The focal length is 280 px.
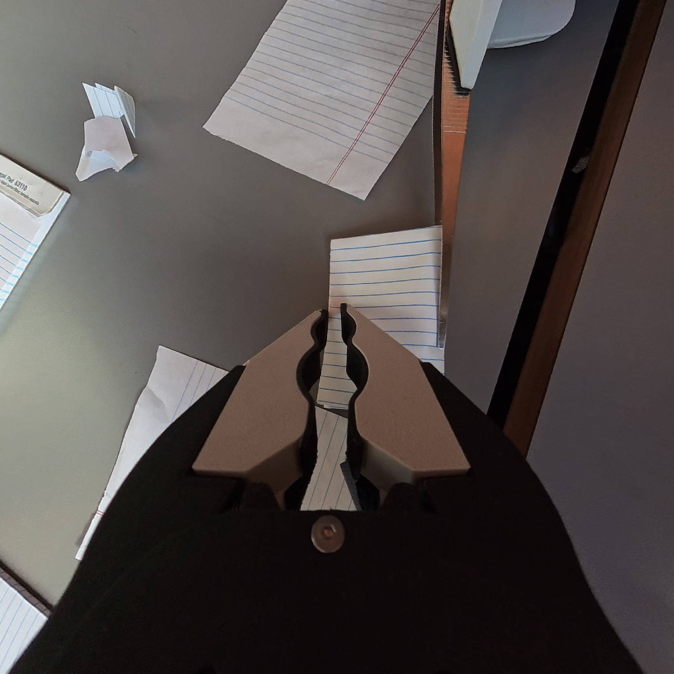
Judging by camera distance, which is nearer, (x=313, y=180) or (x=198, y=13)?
(x=313, y=180)

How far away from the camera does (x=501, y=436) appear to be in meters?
0.071

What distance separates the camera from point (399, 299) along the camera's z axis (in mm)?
150

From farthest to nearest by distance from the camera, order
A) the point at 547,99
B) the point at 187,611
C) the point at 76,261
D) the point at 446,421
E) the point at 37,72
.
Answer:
the point at 37,72
the point at 76,261
the point at 547,99
the point at 446,421
the point at 187,611

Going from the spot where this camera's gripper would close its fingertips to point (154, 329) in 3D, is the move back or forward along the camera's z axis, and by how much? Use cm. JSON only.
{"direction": "forward", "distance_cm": 2.4}

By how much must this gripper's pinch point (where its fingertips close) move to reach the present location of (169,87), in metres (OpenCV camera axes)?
(-0.120, -0.165, 0.051)

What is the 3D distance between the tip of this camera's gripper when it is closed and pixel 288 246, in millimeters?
50

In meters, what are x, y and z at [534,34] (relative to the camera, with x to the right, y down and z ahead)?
(0.097, -0.149, 0.139)

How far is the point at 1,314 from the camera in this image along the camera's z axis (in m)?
0.202

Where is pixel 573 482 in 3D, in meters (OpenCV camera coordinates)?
(0.103, 0.064, 0.124)

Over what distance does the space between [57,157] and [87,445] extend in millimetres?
215

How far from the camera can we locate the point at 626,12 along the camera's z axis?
15.0 centimetres

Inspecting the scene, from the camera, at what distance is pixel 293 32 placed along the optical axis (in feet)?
0.621

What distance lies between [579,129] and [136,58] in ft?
0.993

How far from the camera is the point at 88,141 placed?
198mm

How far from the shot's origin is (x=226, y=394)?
0.085 m

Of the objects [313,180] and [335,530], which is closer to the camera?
[335,530]

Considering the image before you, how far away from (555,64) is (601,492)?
216 millimetres

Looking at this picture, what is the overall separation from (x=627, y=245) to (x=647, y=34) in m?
0.116

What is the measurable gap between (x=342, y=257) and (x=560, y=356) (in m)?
0.118

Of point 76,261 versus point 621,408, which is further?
point 76,261

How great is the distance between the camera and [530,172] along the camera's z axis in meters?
0.147

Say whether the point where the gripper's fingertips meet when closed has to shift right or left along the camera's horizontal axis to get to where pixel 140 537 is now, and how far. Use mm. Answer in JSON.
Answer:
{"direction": "left", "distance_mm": 37}

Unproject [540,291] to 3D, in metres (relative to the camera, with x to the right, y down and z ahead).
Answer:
(0.099, -0.022, 0.138)

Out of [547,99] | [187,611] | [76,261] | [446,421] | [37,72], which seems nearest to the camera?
[187,611]

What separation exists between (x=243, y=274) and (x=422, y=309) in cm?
10.6

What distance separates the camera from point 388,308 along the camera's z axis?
151mm
